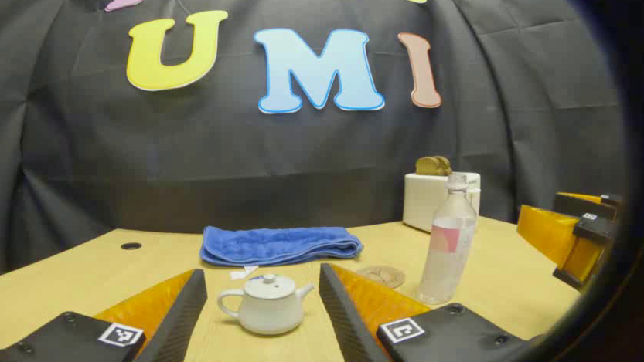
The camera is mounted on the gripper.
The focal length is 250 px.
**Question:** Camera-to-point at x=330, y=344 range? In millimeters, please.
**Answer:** 235

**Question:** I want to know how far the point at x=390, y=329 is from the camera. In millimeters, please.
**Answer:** 77

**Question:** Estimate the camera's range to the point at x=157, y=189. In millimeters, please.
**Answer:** 606

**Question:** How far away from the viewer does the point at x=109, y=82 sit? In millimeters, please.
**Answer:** 509

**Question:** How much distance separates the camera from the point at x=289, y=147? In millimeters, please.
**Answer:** 685

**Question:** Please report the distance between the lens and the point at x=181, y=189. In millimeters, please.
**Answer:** 625

